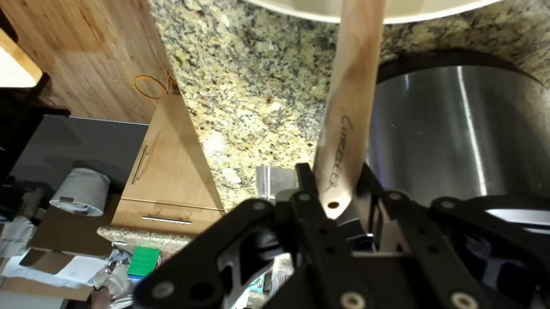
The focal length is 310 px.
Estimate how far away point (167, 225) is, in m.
1.299
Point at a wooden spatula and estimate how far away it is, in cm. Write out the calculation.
Pixel: (342, 144)
Endpoints: (327, 103), (371, 111)
Apparent size = sqrt((371 - 327)**2 + (111 - 103)**2) = 45 px
Real size ~ 2.0 cm
Distance from the camera = focal length * real size / apparent size = 310 * 2.0 / 45 = 13.8 cm
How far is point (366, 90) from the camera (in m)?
0.140
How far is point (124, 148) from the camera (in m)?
2.522
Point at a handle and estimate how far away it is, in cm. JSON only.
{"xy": [142, 158], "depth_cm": 147.4}
